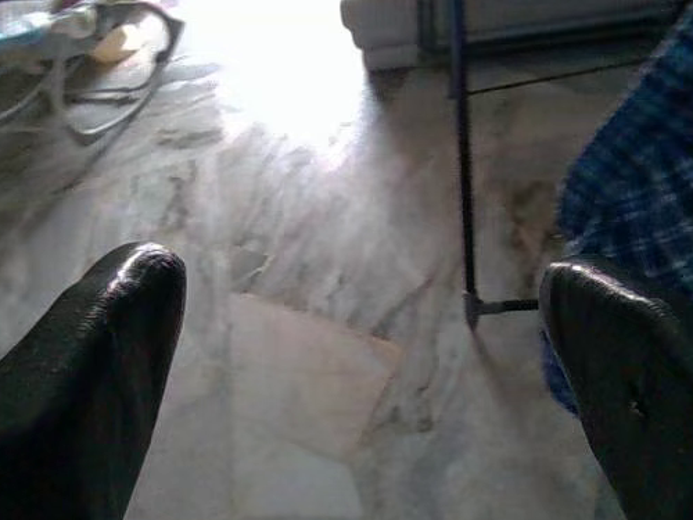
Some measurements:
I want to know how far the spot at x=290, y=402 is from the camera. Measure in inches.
32.5
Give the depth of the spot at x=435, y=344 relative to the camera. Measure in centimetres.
85.1
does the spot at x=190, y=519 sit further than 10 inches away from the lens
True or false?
true
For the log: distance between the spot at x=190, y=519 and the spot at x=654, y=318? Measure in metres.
0.781
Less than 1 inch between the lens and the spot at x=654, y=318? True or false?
false
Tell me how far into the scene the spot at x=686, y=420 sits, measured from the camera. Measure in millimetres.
64
